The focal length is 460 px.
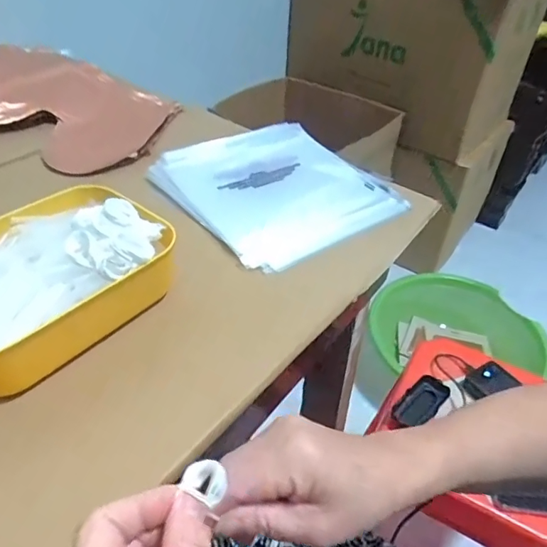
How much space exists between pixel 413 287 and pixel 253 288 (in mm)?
1163

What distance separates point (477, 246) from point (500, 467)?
1.999 metres

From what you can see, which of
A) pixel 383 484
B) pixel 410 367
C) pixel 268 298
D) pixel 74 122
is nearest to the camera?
pixel 383 484

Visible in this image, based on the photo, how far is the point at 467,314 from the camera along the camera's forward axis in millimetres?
1538

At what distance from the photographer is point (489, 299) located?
1524 millimetres

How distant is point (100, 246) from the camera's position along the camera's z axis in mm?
359

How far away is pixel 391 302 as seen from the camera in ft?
4.933

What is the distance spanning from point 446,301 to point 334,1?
3.182 ft

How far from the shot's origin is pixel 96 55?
1.896 m

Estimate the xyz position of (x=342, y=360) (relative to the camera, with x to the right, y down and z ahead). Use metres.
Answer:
(0.102, 0.129, 0.687)

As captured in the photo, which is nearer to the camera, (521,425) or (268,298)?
(521,425)

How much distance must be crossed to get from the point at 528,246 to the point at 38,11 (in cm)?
227.0

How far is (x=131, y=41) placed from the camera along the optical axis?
5.938ft

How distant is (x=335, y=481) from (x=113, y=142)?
1.775 ft

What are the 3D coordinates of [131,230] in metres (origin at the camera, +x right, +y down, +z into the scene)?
(-0.114, -0.035, 0.372)

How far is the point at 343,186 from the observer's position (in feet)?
1.861

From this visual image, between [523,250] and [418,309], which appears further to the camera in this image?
[523,250]

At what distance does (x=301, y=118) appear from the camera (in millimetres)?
1756

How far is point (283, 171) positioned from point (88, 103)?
310 millimetres

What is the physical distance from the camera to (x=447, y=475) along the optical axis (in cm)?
30.6

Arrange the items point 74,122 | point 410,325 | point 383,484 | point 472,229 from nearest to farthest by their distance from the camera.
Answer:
point 383,484 → point 74,122 → point 410,325 → point 472,229

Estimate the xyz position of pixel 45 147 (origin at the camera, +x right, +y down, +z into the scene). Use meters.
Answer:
(-0.295, -0.163, 0.599)

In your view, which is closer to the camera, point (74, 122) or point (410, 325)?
point (74, 122)
